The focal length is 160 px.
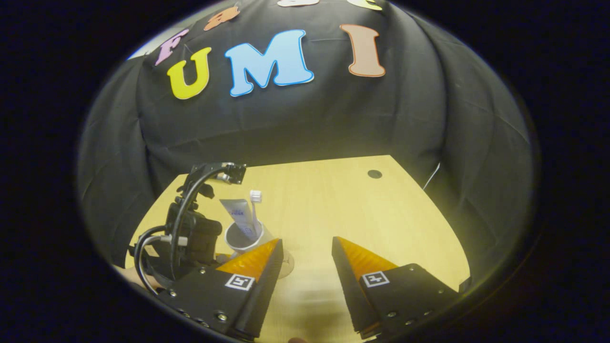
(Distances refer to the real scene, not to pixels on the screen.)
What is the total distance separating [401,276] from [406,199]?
0.414m

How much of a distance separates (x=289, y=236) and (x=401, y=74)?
0.728 metres

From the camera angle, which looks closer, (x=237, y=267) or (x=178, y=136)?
(x=237, y=267)

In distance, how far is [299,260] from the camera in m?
0.280

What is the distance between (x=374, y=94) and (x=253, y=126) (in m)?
0.525

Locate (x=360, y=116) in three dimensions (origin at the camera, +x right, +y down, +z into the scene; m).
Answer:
(0.212, -0.261, 0.530)

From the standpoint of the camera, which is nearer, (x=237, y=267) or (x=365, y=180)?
(x=237, y=267)

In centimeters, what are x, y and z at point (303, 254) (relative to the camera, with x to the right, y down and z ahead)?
(-0.5, 19.4, 29.4)

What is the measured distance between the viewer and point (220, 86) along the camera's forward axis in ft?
1.673

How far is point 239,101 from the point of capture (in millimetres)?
549

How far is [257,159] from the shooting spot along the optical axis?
0.712 metres

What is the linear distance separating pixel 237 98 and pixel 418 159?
0.858 m

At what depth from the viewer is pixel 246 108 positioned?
566 mm

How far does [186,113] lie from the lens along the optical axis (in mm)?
573

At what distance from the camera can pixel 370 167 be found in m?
0.565

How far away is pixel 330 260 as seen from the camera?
273mm

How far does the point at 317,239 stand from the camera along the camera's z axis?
1.072 ft

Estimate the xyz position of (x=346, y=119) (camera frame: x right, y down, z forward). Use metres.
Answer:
(0.158, -0.248, 0.545)

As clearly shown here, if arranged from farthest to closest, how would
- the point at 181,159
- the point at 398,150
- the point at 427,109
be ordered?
the point at 181,159
the point at 398,150
the point at 427,109

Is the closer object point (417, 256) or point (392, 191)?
point (417, 256)

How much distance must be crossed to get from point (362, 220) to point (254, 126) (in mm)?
588

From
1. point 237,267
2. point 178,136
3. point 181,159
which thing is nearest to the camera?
point 237,267

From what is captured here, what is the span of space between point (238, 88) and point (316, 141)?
17.33 inches
